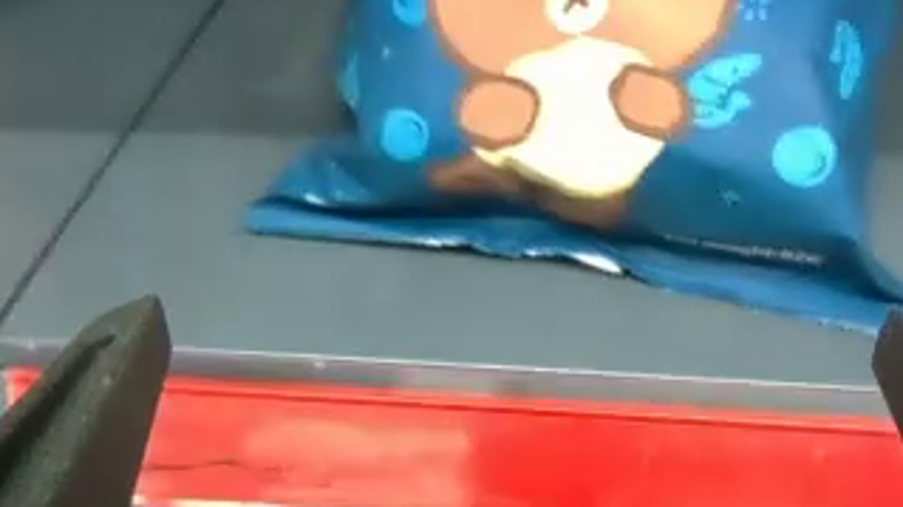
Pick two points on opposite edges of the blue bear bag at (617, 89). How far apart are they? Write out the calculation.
Actual size ≈ 17.2 cm
Edges: (341, 89), (873, 89)
Apparent size = 873 − 341 = 532 px
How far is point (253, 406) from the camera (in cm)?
27.0
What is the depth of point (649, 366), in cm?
26.5
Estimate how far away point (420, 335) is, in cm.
27.9
